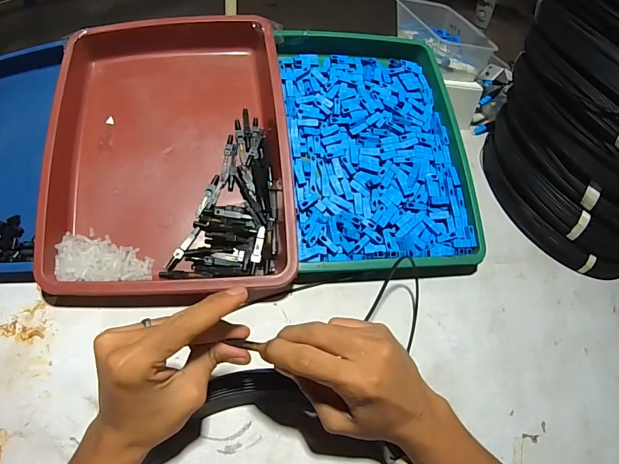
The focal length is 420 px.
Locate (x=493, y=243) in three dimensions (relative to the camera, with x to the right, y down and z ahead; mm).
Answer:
(242, 12, 512)

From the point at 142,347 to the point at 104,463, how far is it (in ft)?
0.325

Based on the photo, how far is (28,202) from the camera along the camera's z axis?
41.5 centimetres

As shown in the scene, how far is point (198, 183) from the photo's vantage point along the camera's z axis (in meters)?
0.454

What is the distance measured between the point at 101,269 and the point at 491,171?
54.0cm

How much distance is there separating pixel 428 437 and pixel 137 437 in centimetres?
20.4

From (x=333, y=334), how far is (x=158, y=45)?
44.8 centimetres

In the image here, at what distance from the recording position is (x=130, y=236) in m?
0.423

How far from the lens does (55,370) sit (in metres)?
0.332

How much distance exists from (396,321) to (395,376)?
0.164 metres

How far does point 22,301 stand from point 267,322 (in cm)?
26.7

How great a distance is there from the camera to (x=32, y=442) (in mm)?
280

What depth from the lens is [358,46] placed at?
542 mm

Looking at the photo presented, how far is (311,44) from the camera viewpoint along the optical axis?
1.745 feet

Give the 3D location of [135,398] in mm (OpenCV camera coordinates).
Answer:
(-100, 100, 220)

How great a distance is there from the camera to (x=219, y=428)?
329mm

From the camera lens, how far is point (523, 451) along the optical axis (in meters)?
0.342

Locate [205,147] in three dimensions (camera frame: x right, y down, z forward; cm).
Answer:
(-11.8, -9.9, 47.0)
